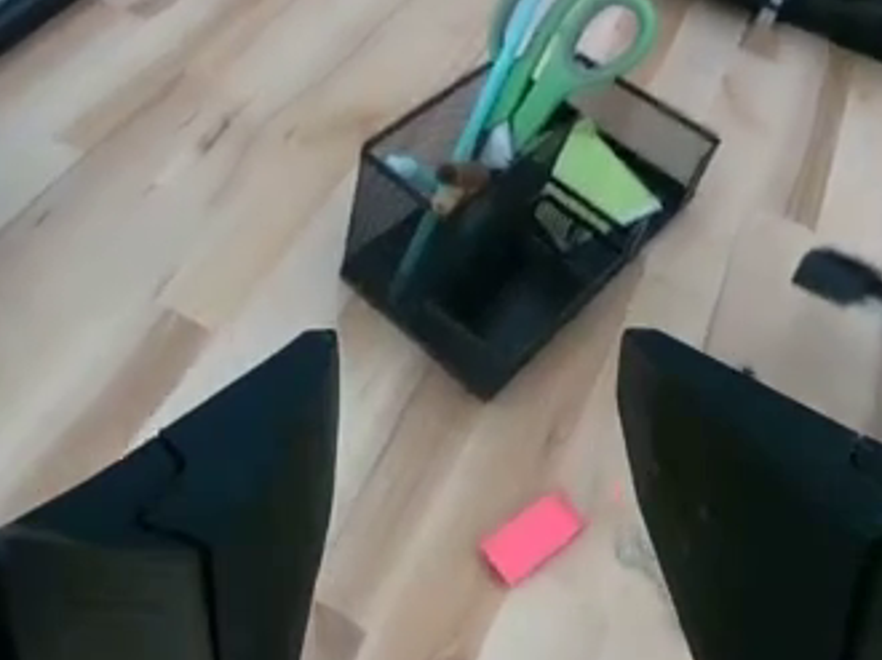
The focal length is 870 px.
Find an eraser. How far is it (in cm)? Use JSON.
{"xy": [535, 535], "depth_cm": 38.4}
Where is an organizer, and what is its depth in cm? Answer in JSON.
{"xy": [517, 257], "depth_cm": 48.3}
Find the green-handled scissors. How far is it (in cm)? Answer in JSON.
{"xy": [546, 78], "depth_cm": 39.1}
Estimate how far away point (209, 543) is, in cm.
5.9
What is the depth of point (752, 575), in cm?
7.4
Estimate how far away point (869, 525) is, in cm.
6.0
